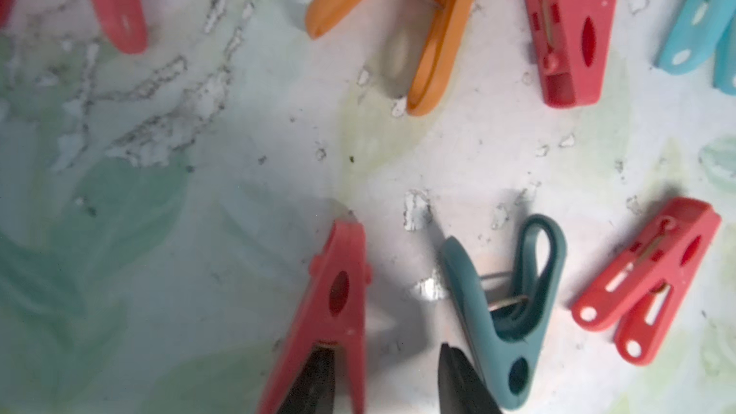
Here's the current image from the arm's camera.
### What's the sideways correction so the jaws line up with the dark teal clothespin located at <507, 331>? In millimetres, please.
36 millimetres to the right

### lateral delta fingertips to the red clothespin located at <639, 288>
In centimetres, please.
8.2 centimetres to the right

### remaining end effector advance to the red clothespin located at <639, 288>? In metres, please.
0.014 metres

